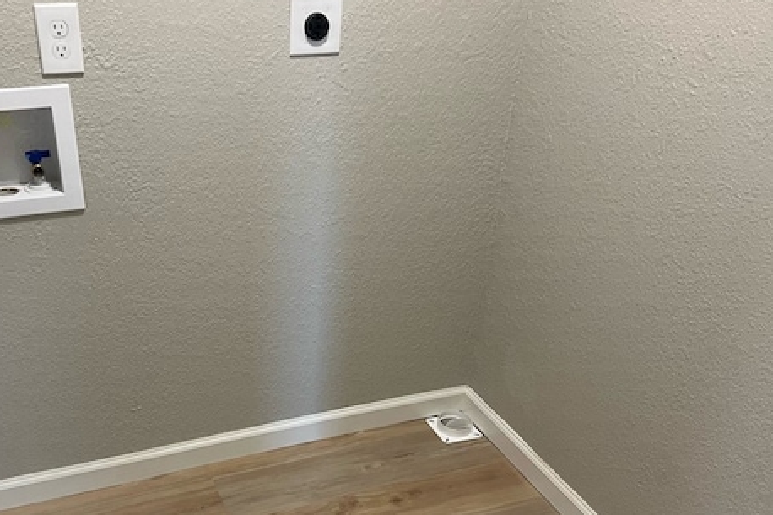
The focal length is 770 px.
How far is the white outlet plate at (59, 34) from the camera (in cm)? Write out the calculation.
Endpoints: (55, 3), (64, 75)
True size ≈ 12.7 cm
Size in the image = √((64 - 55)² + (75 - 3)²) = 73 px
Distance = focal length · true size / size in the image = 770 · 12.7 / 73 = 134.0 cm
